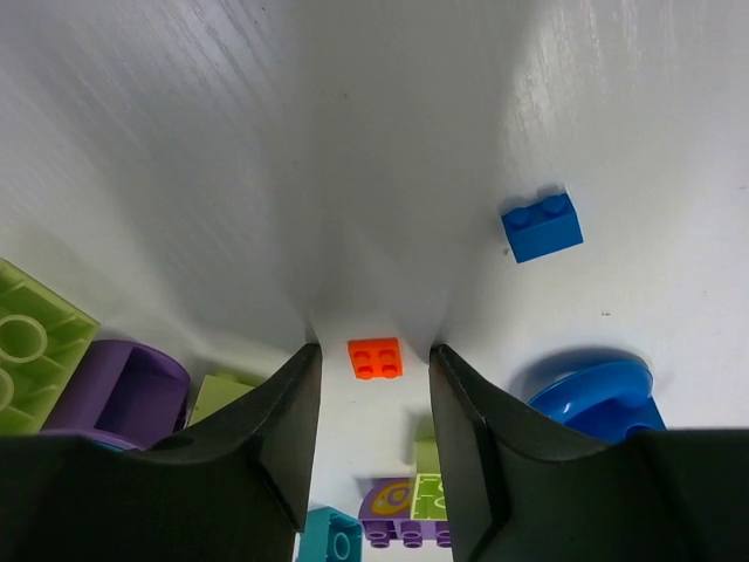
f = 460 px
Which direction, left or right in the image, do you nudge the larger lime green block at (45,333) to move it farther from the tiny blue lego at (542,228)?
Left
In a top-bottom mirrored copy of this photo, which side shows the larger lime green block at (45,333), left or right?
Left
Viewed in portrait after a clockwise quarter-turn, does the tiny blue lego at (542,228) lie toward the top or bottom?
Bottom
